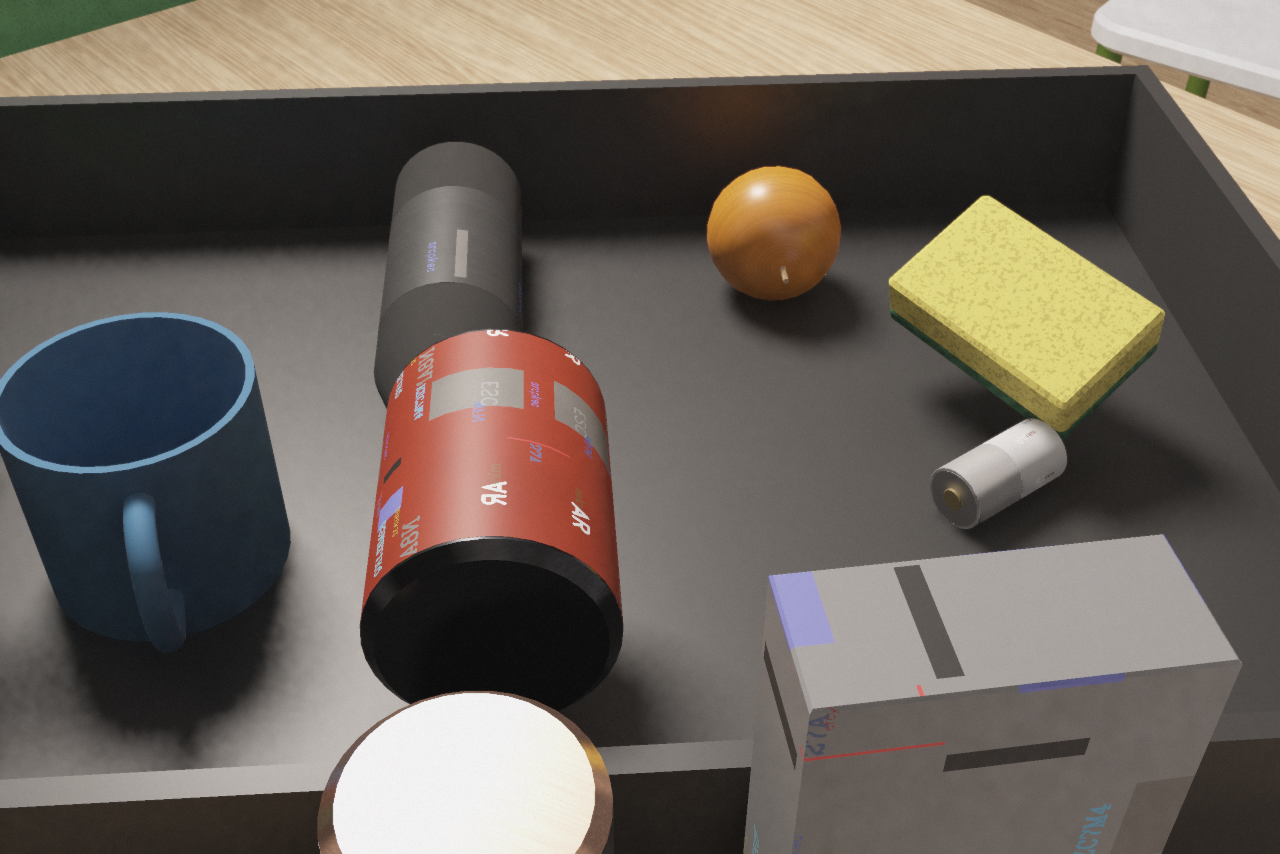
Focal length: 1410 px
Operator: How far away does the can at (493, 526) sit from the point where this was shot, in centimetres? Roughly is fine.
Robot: 38 cm.
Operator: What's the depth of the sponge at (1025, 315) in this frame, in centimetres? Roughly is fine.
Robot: 56 cm.
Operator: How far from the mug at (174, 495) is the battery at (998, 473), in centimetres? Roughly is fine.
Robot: 30 cm.
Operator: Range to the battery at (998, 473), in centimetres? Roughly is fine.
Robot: 54 cm.
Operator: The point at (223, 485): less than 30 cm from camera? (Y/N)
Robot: N.
